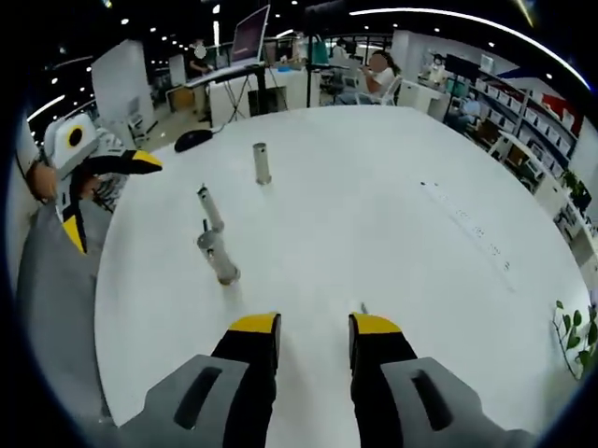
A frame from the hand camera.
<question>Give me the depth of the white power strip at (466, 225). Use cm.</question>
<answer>Close to 25.3 centimetres.</answer>
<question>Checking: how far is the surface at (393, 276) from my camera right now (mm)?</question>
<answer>Roughly 200 millimetres.</answer>
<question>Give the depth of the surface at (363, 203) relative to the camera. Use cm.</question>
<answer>That's 27.5 centimetres.</answer>
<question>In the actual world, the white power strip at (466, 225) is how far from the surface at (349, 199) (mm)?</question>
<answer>That's roughly 208 millimetres.</answer>
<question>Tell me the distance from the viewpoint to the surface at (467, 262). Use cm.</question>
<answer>Roughly 20.7 centimetres from the viewpoint.</answer>
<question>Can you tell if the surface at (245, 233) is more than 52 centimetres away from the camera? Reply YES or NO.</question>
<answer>NO</answer>
